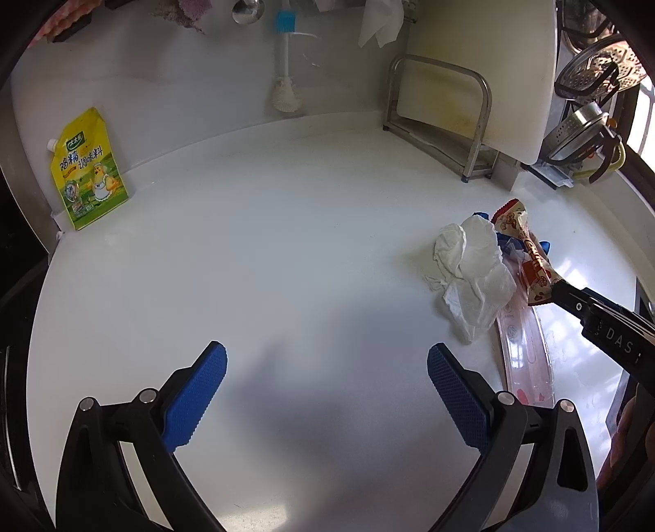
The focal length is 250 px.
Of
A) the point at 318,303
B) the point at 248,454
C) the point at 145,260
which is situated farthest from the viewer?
the point at 145,260

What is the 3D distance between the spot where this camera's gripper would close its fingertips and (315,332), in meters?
0.045

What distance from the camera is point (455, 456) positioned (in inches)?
4.52

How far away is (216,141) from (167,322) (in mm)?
299

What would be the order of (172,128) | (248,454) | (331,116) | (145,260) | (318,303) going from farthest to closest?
1. (331,116)
2. (172,128)
3. (145,260)
4. (318,303)
5. (248,454)

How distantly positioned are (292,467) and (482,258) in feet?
0.671

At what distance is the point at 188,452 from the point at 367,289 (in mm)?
181

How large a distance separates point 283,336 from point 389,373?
0.078 metres

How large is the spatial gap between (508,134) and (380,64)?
0.268 m

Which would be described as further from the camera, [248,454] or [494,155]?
[494,155]

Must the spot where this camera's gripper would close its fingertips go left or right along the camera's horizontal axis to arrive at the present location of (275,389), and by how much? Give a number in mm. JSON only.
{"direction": "left", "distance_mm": 33}

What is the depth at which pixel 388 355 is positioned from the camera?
0.537ft

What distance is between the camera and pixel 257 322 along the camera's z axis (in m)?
0.178

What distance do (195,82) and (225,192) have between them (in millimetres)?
195

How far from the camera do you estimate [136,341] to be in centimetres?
16.0

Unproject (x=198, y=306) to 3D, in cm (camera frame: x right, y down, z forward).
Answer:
(-10.6, 2.6, 18.5)

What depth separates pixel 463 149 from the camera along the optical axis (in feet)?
1.079

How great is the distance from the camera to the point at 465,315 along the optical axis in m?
0.178

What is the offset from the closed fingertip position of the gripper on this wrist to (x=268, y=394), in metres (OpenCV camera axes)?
(-0.038, 0.043, 0.015)

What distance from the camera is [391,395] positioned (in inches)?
5.73

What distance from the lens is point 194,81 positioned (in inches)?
9.70

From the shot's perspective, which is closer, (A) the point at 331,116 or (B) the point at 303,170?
(B) the point at 303,170

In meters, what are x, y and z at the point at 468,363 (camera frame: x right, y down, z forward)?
(0.104, 0.066, 0.156)

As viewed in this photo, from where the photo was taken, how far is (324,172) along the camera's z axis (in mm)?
313

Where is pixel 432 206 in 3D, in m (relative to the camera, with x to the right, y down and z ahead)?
(0.124, -0.081, 0.273)

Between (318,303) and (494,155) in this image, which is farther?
(494,155)

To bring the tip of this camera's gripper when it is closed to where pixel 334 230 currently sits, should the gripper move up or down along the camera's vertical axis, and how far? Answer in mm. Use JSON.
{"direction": "up", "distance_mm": 77}
